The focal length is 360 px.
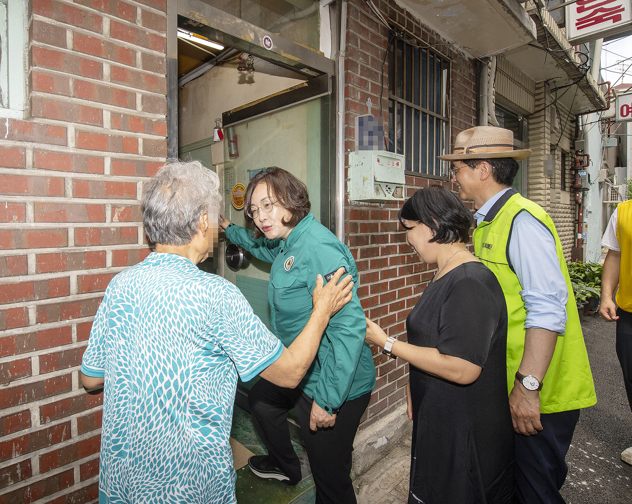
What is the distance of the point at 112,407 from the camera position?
1.20 m

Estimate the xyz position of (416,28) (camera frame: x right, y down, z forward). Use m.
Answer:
(0.92, -2.06, 3.31)

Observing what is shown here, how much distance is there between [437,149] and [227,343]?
333 centimetres

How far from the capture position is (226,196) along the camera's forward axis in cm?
390

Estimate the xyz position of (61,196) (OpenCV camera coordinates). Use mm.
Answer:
(-1026, -226, 1448)

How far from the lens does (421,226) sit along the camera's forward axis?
171 cm

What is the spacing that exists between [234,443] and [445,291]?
7.87 ft

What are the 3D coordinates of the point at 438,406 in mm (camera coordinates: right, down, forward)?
(531, 670, 1560)

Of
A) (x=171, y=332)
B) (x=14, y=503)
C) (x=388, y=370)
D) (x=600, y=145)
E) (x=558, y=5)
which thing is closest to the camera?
(x=171, y=332)

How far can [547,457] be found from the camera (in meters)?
1.72

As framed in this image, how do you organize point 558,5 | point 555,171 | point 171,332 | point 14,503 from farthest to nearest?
1. point 555,171
2. point 558,5
3. point 14,503
4. point 171,332

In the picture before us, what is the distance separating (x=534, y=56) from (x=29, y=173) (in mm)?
6522

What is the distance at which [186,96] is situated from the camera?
4.77m

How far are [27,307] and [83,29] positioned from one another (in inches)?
45.1

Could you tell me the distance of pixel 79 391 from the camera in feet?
5.01

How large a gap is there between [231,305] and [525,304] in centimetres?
138

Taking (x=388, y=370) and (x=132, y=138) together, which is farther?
(x=388, y=370)

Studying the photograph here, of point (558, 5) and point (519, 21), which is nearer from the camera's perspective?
point (519, 21)

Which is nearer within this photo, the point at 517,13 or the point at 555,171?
the point at 517,13

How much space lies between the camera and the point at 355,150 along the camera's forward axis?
8.79 ft

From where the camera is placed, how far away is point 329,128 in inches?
106

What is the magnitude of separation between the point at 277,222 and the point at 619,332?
2943mm

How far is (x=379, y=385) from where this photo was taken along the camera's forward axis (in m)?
3.03
